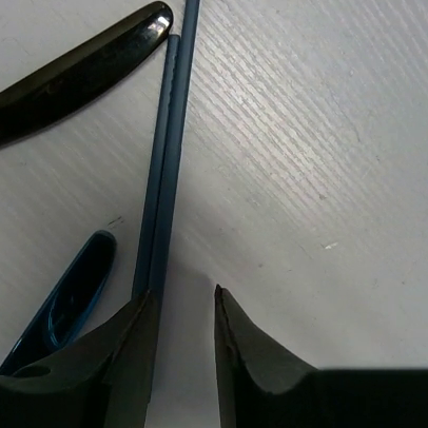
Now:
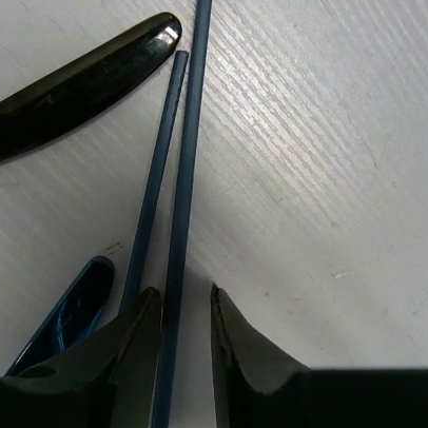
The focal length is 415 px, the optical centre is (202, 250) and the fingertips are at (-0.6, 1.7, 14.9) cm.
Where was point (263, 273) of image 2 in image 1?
[256, 245]
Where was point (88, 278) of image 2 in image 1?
[90, 251]
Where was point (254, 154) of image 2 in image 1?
[244, 131]
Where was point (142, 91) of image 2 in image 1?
[139, 74]
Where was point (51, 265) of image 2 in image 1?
[56, 238]
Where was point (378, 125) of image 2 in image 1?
[360, 102]
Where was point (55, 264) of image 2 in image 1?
[60, 237]
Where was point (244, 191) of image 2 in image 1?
[235, 166]
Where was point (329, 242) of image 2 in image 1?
[318, 215]
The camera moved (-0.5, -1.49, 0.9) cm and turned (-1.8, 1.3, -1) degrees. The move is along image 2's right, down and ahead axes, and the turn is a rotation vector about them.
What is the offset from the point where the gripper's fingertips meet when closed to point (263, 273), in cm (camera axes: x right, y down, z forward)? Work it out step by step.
In image 1: (256, 245)
Lens distortion: small
With the camera's turn undone = (256, 245) rotated by (1.8, -1.3, 1) degrees = (247, 233)
Parallax in y = 233 - 273 = -40 px
Pixels from centre = 233 - 250 = -17 px
Depth = (focal length · move down - pixels from centre · move ahead) / parallax = (415 · (-1.49) - (-17) · 0.9) / (-40) = (-618.35 - (-15.3)) / (-40) = -603.05 / (-40) = 15.1 cm
Right of the camera = (x - centre x) · depth / focal length = (263 - 202) · 15.1 / 415 = 2.2 cm
Down from the camera = (y - centre y) · depth / focal length = (273 - 250) · 15.1 / 415 = 0.8 cm
From the fingertips = (right, down, depth) - fingertips = (2.2, 0.8, 15.1) - (-0.6, 1.7, 14.9) = (2.8, -0.9, 0.2) cm
Between the fingers? maybe
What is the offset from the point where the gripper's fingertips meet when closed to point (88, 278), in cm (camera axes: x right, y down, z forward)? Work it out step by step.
In image 1: (90, 251)
Lens distortion: small
With the camera's turn undone = (90, 251) rotated by (1.8, -1.3, 1) degrees = (80, 236)
Parallax in y = 236 - 278 = -42 px
Pixels from centre = 236 - 250 = -14 px
Depth = (focal length · move down - pixels from centre · move ahead) / parallax = (415 · (-1.49) - (-14) · 0.9) / (-42) = (-618.35 - (-12.6)) / (-42) = -605.75 / (-42) = 14.4 cm
Right of the camera = (x - centre x) · depth / focal length = (88 - 202) · 14.4 / 415 = -4.0 cm
Down from the camera = (y - centre y) · depth / focal length = (278 - 250) · 14.4 / 415 = 1.0 cm
From the fingertips = (right, down, depth) - fingertips = (-4.0, 1.0, 14.4) - (-0.6, 1.7, 14.9) = (-3.4, -0.7, -0.5) cm
Between the fingers? maybe
